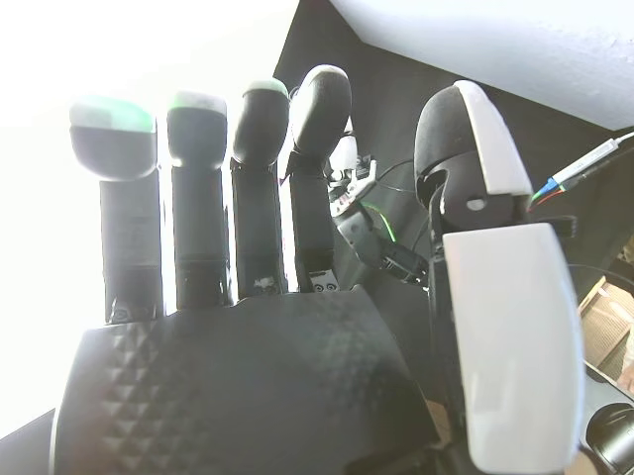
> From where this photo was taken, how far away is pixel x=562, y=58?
It's roughly 0.416 m from the lens.
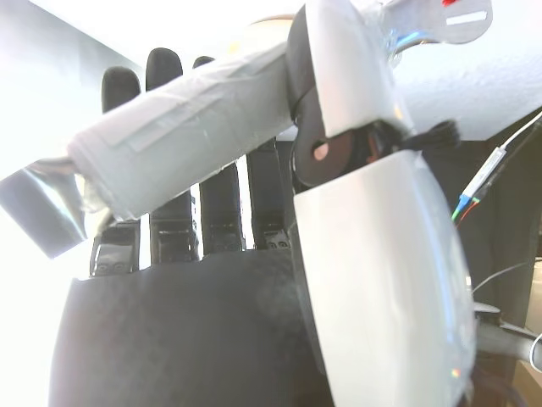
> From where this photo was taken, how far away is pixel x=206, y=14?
It's roughly 0.274 m from the lens.
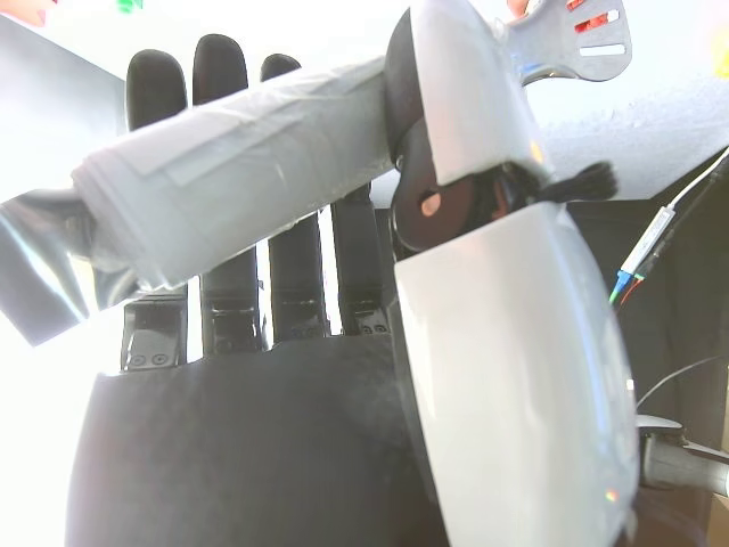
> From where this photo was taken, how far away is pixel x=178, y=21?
It's roughly 0.257 m from the lens.
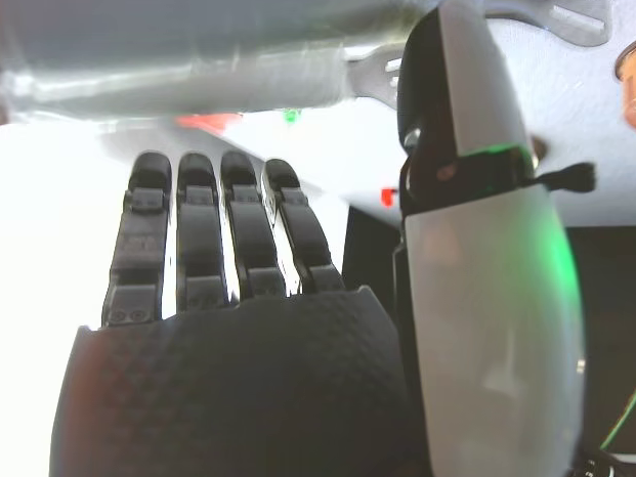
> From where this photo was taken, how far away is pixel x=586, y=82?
It's roughly 0.209 m from the lens.
